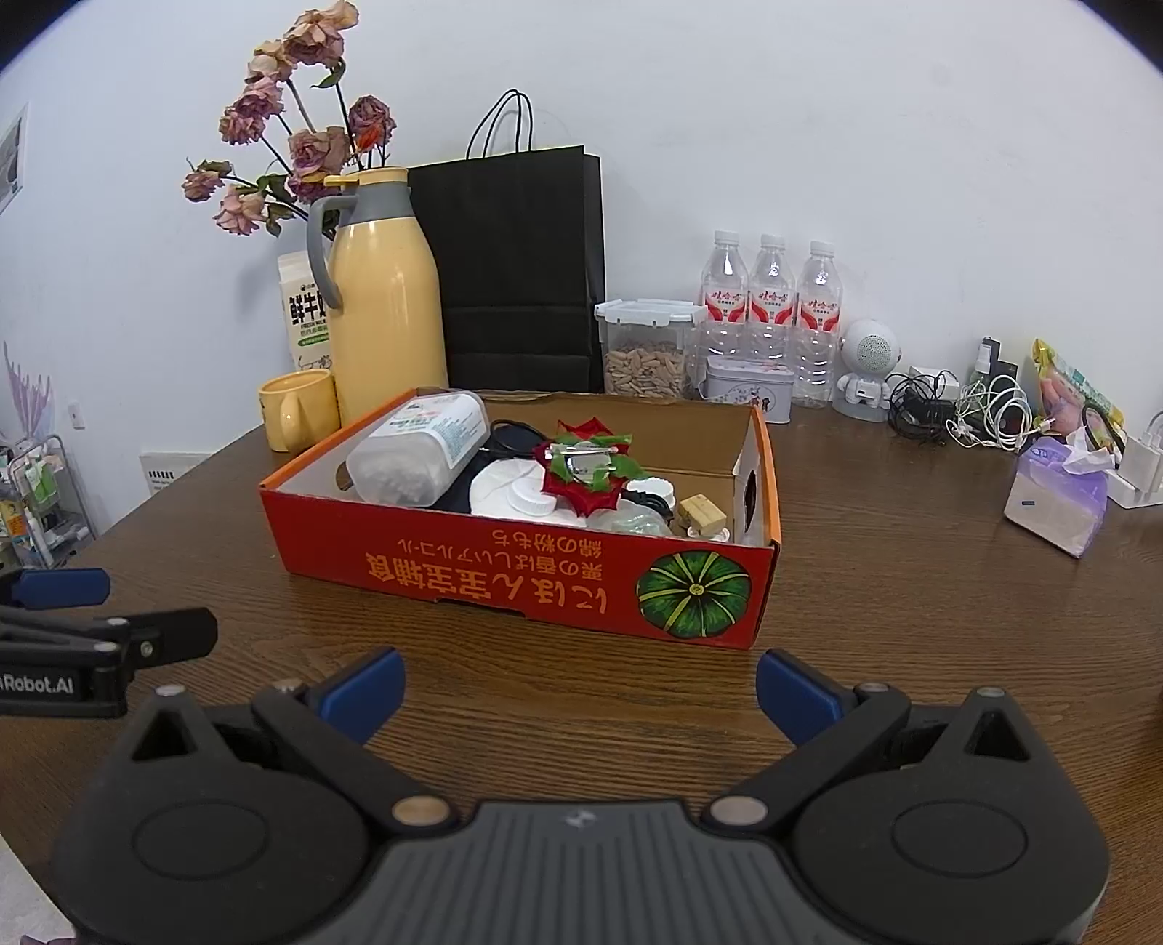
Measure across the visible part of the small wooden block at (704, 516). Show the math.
Physical span: about 3.4 cm
Opposite edges: (685, 499), (719, 531)
Apparent span = sqrt((719 - 685)^2 + (531 - 499)^2) = 47 px
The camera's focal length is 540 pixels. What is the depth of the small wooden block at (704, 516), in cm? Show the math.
Depth = focal length * physical span / apparent span = 540 * 3.4 / 47 = 39.1 cm
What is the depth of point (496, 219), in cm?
58.6
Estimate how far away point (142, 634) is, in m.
0.129
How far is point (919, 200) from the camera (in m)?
0.533
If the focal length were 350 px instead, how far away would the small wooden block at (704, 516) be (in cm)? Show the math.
Depth = focal length * physical span / apparent span = 350 * 3.4 / 47 = 25.3 cm
